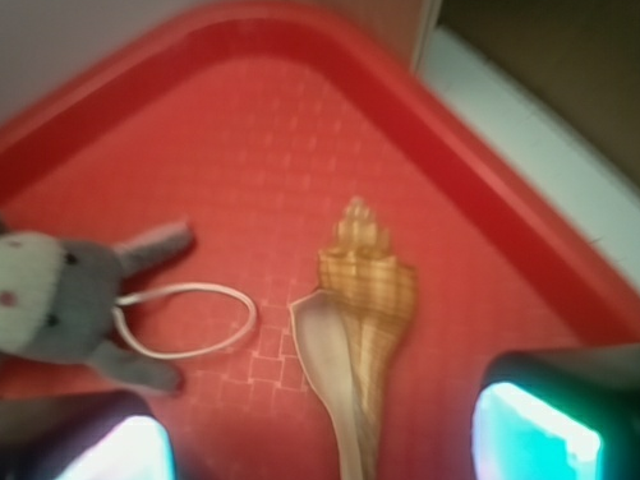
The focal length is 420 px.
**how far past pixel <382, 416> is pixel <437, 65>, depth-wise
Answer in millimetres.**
roughly 47 mm

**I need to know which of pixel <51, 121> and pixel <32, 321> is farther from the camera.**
pixel <51, 121>

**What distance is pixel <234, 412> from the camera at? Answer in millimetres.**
roughly 124 mm

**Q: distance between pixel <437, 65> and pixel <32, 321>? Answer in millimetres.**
roughly 164 mm

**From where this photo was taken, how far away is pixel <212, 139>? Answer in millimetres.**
roughly 159 mm

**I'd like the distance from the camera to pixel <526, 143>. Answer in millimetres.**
roughly 156 mm

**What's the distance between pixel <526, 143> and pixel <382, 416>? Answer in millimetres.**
roughly 112 mm

